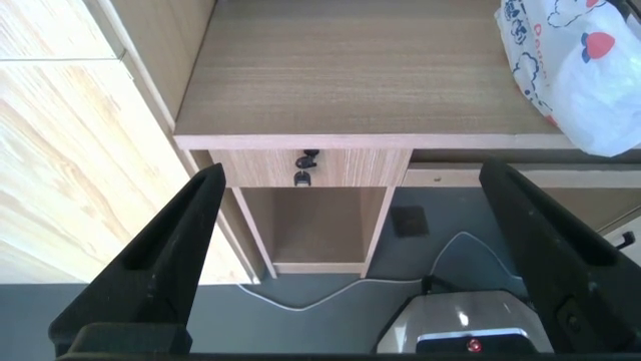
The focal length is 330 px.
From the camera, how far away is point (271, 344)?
0.93 m

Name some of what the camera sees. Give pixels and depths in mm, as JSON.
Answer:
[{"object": "lock", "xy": [304, 164], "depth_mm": 454}, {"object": "shopping bag", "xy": [591, 90], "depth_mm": 347}]

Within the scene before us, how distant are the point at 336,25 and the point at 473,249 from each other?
854 mm

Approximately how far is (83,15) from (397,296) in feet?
3.17

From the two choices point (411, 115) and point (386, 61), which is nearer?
point (411, 115)

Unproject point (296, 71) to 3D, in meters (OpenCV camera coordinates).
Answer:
(-0.034, -0.172, 0.478)

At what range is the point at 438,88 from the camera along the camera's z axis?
0.46 meters

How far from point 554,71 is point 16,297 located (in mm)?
1500

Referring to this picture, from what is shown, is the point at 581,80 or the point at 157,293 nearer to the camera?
the point at 157,293

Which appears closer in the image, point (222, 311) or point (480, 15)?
point (480, 15)

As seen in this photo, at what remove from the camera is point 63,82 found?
0.34 metres

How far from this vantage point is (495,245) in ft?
3.56

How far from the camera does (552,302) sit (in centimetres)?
9.1

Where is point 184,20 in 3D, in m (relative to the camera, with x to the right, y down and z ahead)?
(-0.190, -0.238, 0.456)

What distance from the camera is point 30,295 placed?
106.1 cm

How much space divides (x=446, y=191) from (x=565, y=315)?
118.0 centimetres

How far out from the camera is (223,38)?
51.9 centimetres

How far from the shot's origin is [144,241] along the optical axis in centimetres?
9.0
